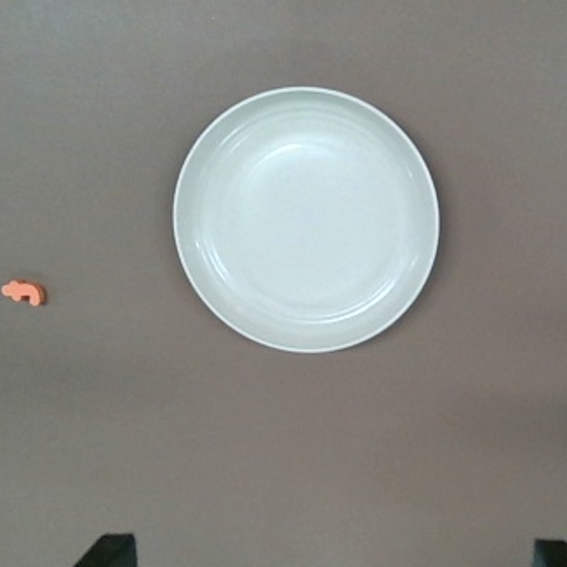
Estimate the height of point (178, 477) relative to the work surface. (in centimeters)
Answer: 0.0 centimeters
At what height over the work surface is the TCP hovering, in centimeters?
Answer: 38.1 centimeters
